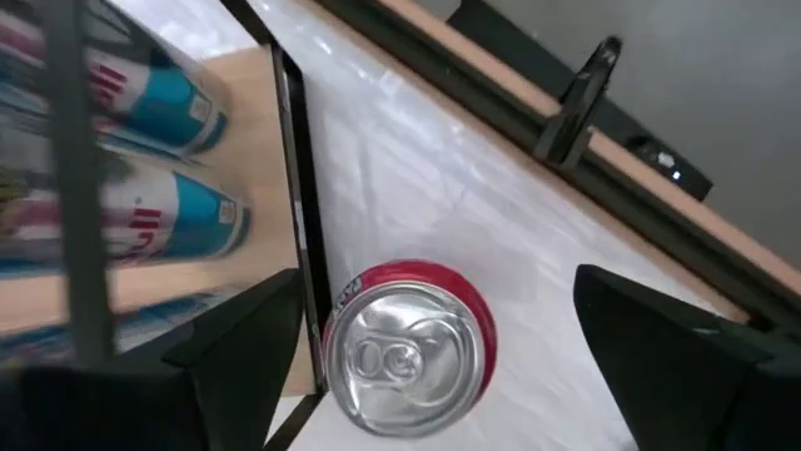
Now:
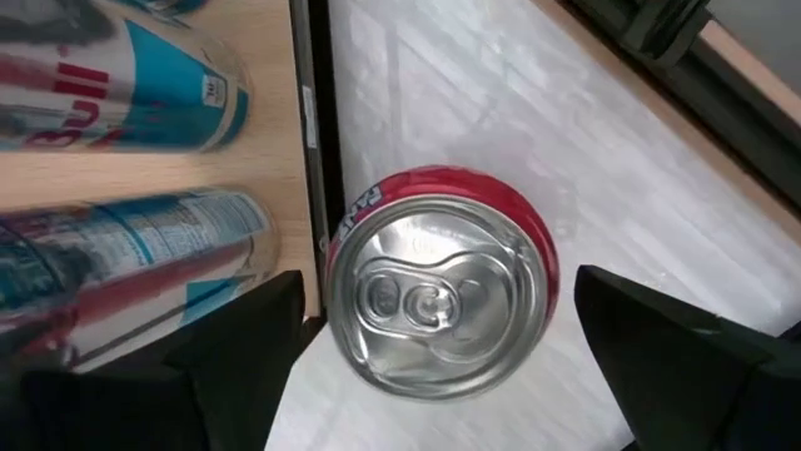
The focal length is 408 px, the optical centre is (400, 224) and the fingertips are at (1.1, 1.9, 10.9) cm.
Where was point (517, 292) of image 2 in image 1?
[463, 346]
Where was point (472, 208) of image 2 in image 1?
[427, 289]
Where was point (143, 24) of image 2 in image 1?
[182, 171]
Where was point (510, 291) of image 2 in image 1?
[457, 345]
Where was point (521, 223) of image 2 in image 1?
[466, 295]
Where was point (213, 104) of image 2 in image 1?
[226, 222]
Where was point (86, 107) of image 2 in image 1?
[146, 235]
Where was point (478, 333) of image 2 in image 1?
[439, 380]
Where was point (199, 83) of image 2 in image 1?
[217, 207]
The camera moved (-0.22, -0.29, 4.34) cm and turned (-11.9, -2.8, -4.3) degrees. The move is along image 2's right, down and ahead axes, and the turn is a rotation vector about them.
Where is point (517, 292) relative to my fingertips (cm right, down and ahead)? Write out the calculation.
Match in image 1: (463, 346)
Lens distortion: small
With the camera's turn undone = (463, 346) rotated by (11.9, 2.8, 4.3) degrees = (475, 263)
Disparity in x = 475 − 517 = -42 px
Pixels from centre = 475 − 400 = 75 px
Depth = (focal length × move right − pixels from centre × move ahead) ÷ disparity = (408 × (-0.22) − 75 × 4.34) ÷ (-42) = (-89.76 − 325.5) ÷ (-42) = -415.26 ÷ (-42) = 9.9 cm
Right of the camera = (x − centre x) × depth ÷ focal length = (517 − 400) × 9.9 ÷ 408 = 2.8 cm
Down from the camera = (y − centre y) × depth ÷ focal length = (292 − 224) × 9.9 ÷ 408 = 1.7 cm
From the fingertips = (right, down, depth) − fingertips = (2.8, 1.7, 9.9) − (1.1, 1.9, 10.9) = (1.7, -0.2, -1.0) cm
Would the fingertips close on that exact spot? yes
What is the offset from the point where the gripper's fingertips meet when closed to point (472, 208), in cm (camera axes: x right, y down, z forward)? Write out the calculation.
Match in image 1: (427, 289)
Lens distortion: small
With the camera's turn undone = (427, 289) rotated by (11.9, 2.8, 4.3) degrees = (445, 206)
Disparity in x = 445 − 472 = -27 px
Pixels from centre = 445 − 400 = 45 px
Depth = (focal length × move right − pixels from centre × move ahead) ÷ disparity = (408 × (-0.22) − 45 × 4.34) ÷ (-27) = (-89.76 − 195.3) ÷ (-27) = -285.06 ÷ (-27) = 10.6 cm
Right of the camera = (x − centre x) × depth ÷ focal length = (472 − 400) × 10.6 ÷ 408 = 1.9 cm
Down from the camera = (y − centre y) × depth ÷ focal length = (208 − 224) × 10.6 ÷ 408 = -0.4 cm
From the fingertips = (right, down, depth) − fingertips = (1.9, -0.4, 10.6) − (1.1, 1.9, 10.9) = (0.8, -2.3, -0.3) cm
Would the fingertips close on that exact spot? no
